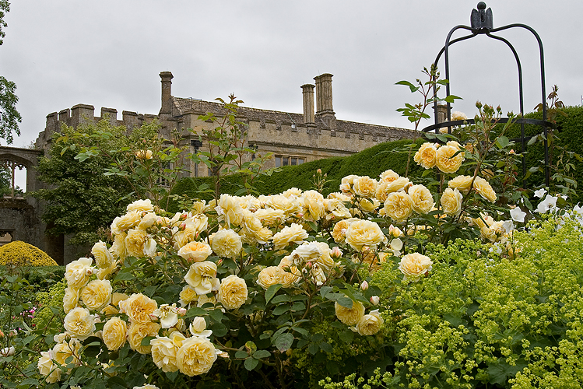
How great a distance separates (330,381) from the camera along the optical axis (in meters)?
1.54

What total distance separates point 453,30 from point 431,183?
1406 millimetres

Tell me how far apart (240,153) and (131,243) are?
1.36 meters

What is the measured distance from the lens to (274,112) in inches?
1080

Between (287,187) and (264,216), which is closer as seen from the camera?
(264,216)

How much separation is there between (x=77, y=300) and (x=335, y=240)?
0.95 meters

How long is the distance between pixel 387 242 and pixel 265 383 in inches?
28.3

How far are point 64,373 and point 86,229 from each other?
20362 millimetres

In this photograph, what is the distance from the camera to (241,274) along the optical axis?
1984 millimetres

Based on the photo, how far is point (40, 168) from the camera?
2158cm

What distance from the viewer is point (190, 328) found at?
5.47 ft

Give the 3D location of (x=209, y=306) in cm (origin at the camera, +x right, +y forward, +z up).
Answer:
(-26, 179, -35)

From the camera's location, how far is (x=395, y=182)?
7.67 feet

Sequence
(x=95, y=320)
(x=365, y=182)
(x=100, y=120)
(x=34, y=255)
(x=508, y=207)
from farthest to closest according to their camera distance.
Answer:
1. (x=100, y=120)
2. (x=34, y=255)
3. (x=508, y=207)
4. (x=365, y=182)
5. (x=95, y=320)

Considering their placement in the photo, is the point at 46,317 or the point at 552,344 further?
the point at 46,317

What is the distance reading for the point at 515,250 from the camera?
2.20m

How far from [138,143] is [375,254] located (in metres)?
1.79

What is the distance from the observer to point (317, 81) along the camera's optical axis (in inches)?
1033

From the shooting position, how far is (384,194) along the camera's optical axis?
7.81ft

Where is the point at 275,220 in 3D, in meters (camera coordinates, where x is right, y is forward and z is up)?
(-0.06, 2.12, -0.10)

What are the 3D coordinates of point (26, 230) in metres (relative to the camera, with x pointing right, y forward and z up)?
(-11.03, 23.77, -1.50)

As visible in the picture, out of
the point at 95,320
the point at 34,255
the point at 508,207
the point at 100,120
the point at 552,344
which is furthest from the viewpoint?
the point at 100,120
